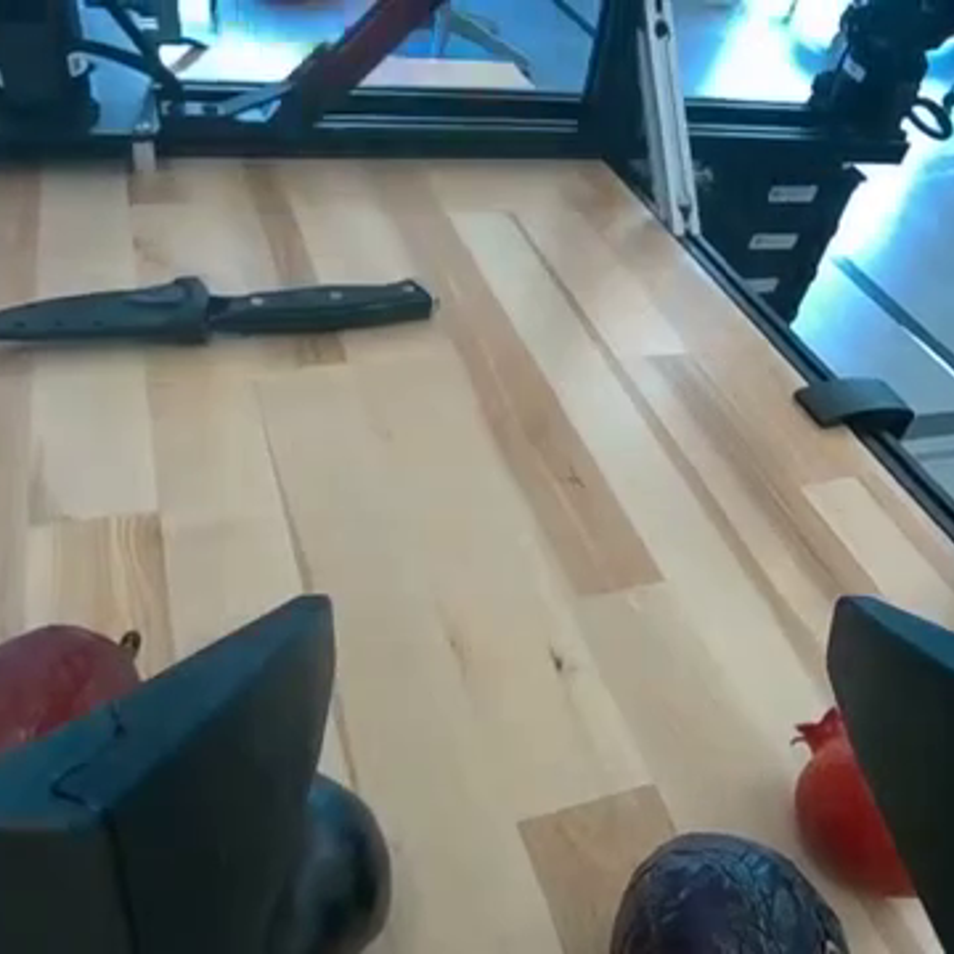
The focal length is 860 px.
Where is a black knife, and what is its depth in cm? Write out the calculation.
Pixel: (205, 314)
Edges: (3, 310), (433, 310)
Size in pixels = 433 − 3 = 430 px
Real size ≈ 19.2 cm
Depth = focal length × real size / size in pixels = 860 × 19.2 / 430 = 38.4 cm
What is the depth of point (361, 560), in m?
0.317
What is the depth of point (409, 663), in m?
0.289
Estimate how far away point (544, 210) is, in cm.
55.4
